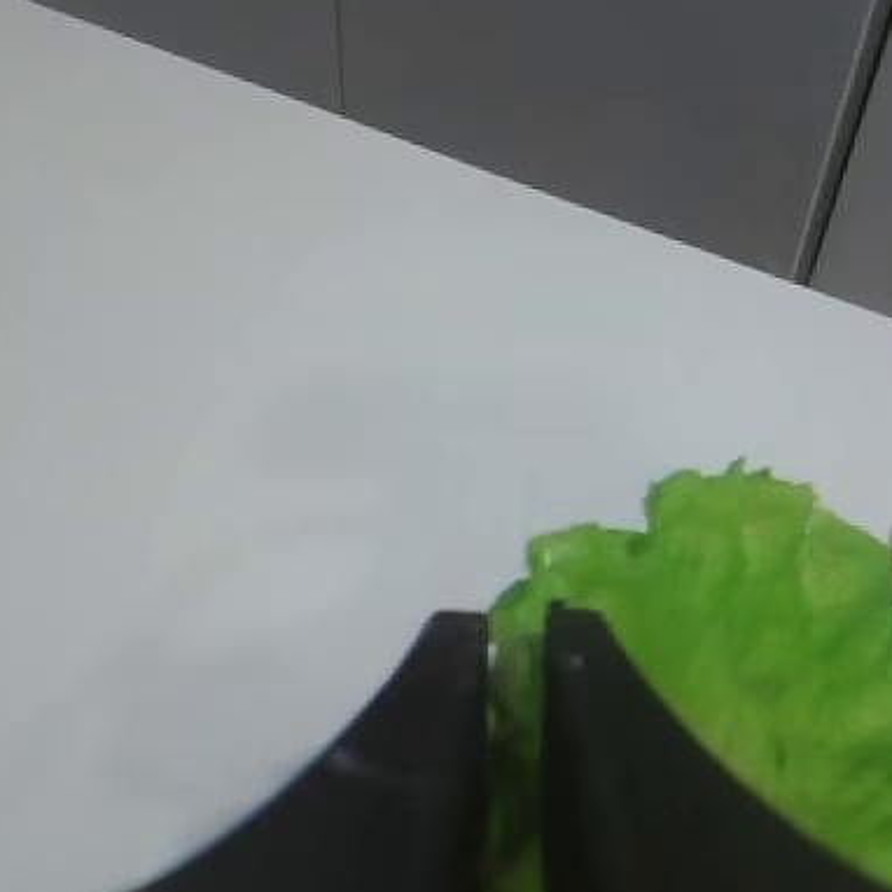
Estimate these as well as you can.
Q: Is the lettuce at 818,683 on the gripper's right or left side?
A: Right
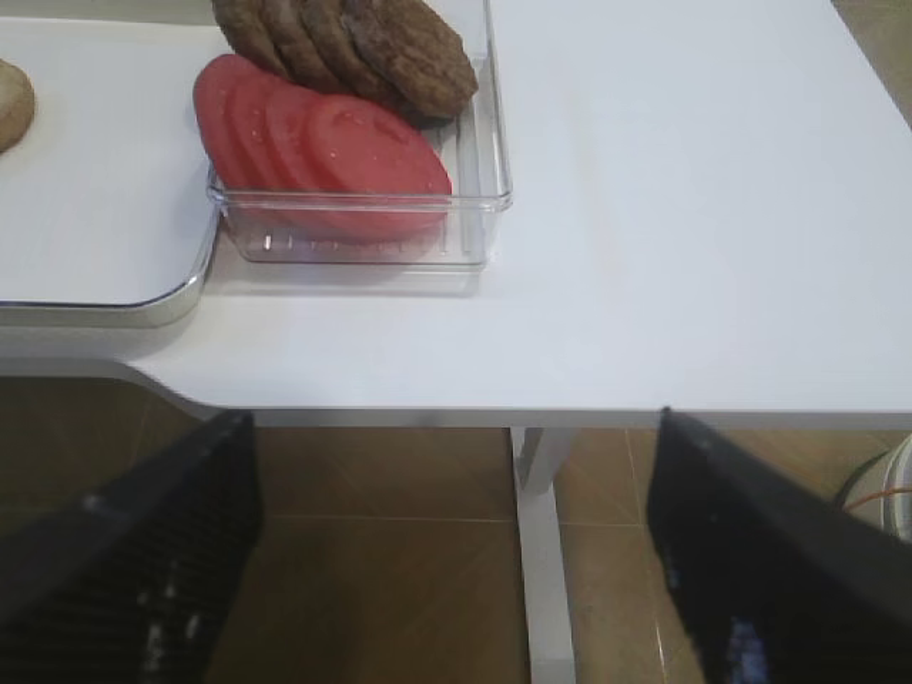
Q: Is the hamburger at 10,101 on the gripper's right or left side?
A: Left
